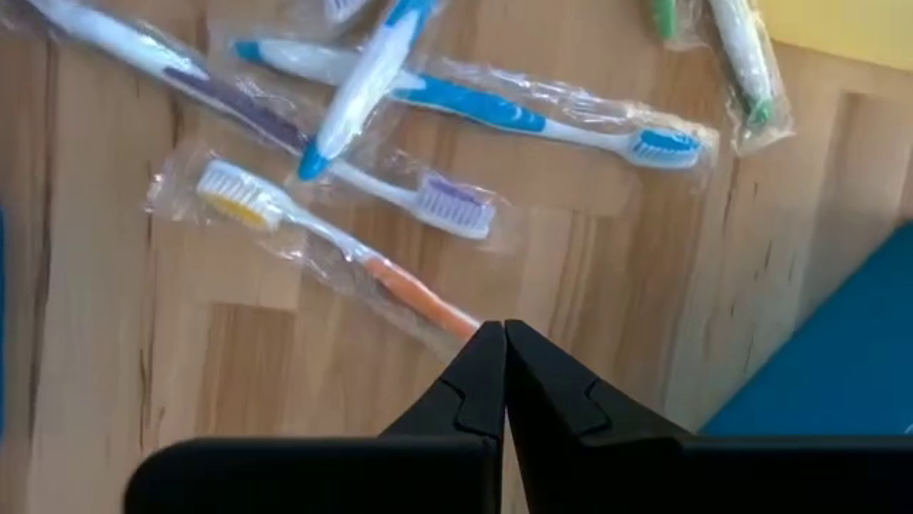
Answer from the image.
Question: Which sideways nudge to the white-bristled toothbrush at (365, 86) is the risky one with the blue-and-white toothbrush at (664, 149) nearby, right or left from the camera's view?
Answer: right

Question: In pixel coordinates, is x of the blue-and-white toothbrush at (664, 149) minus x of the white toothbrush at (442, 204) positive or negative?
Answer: positive

